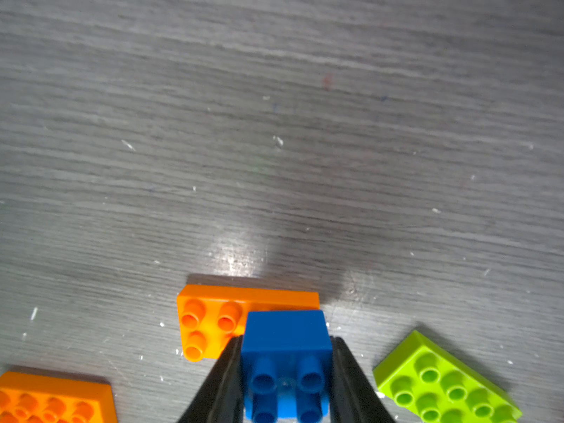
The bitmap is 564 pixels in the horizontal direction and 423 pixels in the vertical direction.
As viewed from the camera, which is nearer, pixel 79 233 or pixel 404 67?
pixel 404 67

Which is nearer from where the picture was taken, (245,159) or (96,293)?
(245,159)

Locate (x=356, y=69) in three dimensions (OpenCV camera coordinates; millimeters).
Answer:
(26, -46, 81)

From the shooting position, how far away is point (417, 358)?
10.2 centimetres

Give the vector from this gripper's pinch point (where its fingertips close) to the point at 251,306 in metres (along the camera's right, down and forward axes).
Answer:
(-0.019, -0.012, 0.009)

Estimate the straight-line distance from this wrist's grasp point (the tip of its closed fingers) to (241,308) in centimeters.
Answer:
2.7

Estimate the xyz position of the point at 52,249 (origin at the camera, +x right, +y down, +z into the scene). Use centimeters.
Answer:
(-10.7, 1.7, 11.7)

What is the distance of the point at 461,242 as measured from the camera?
0.307ft

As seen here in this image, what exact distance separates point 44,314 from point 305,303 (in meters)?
0.14

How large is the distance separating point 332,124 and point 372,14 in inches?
1.32

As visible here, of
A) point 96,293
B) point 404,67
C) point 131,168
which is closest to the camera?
point 404,67

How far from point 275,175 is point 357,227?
0.04 metres

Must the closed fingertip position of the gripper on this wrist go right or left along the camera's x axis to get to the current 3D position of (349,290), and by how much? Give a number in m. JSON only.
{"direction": "right", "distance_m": 0.025}

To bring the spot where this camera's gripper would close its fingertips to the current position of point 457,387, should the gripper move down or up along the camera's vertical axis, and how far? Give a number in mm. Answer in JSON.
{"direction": "down", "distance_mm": 20}

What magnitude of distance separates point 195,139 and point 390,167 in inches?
3.00

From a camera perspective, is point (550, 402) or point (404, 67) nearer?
point (404, 67)

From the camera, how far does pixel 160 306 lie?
12.0 centimetres

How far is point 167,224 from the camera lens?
0.11 metres

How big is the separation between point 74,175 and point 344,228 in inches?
4.55

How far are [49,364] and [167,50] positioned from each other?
0.17m

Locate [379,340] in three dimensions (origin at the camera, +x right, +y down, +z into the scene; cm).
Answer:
(4.7, 5.8, 11.1)

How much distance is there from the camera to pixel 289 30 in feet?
0.26

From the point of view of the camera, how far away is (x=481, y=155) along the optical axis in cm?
8.4

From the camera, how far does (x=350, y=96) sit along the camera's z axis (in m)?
0.08

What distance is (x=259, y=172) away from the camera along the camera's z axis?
9.5 centimetres

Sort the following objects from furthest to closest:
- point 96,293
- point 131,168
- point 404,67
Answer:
point 96,293
point 131,168
point 404,67

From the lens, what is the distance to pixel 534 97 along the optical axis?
0.252ft
